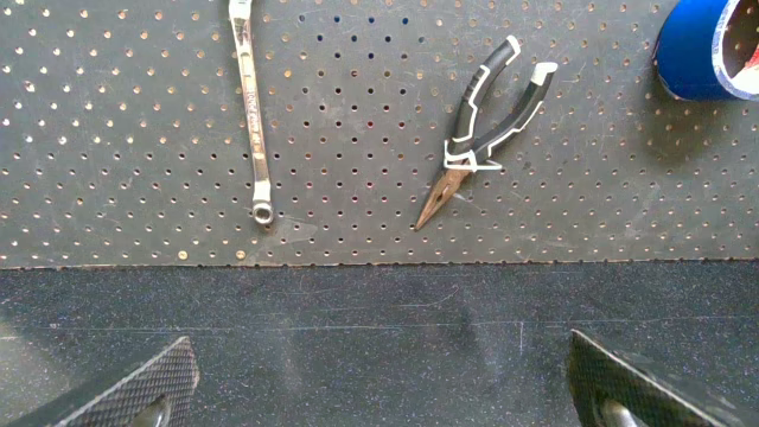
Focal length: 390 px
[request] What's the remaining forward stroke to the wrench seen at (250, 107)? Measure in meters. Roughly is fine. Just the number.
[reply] 0.23
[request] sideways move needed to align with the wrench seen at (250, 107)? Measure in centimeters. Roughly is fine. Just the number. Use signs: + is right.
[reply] -11
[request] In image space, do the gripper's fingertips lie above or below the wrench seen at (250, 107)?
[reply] below
